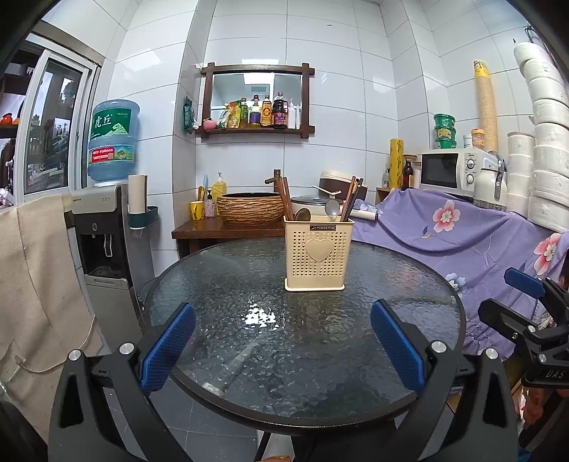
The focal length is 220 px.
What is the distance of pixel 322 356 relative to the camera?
11.13 inches

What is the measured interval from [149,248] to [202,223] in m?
0.341

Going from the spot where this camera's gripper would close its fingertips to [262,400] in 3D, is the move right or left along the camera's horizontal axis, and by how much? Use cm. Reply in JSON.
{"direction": "left", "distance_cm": 2.5}

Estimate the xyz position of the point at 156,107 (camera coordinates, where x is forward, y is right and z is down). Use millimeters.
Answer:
(841, -664, -689)

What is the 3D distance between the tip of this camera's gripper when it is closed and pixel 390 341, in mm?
69

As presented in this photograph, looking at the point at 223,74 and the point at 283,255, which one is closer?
the point at 283,255

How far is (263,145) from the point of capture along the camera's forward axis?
1.351m

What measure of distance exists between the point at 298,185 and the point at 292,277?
1.086 metres

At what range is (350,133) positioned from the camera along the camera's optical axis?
54.29 inches

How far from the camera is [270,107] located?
120.2 cm

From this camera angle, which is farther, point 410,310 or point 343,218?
point 343,218

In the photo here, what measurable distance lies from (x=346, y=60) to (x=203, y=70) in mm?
1071

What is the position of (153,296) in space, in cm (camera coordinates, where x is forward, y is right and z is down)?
(41.4, -29.2, 12.9)

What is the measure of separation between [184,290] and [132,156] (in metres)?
0.810

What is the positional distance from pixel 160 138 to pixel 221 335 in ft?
3.374

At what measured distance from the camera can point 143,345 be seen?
0.072 metres

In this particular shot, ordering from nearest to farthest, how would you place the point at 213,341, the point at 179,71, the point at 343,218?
the point at 213,341 → the point at 343,218 → the point at 179,71

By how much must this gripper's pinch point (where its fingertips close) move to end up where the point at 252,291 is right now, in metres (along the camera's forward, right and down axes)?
(0.339, -0.069, 0.079)

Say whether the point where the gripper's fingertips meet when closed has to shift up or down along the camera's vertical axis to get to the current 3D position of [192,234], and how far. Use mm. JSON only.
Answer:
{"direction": "up", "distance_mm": 58}

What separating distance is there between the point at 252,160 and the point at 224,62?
2.681 feet

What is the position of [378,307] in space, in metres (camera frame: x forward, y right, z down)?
(0.101, 0.049, 0.035)

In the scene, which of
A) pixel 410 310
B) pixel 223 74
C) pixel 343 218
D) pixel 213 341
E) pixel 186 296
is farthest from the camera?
pixel 223 74

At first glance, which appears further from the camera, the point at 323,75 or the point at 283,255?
the point at 323,75

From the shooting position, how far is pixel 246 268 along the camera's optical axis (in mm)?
592

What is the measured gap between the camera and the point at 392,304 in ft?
1.345

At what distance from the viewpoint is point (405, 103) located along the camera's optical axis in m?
1.229

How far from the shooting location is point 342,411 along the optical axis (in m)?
0.188
